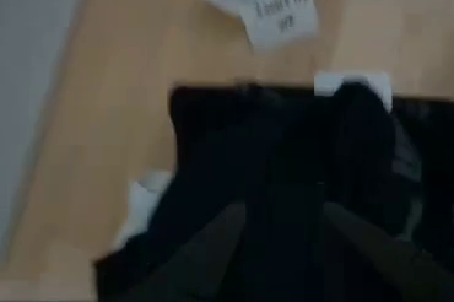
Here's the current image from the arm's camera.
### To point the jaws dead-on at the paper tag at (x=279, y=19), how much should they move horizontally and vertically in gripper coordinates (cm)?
1.0 cm to the right and 4.9 cm up.

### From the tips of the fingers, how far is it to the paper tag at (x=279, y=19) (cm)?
Approximately 19.9 cm.

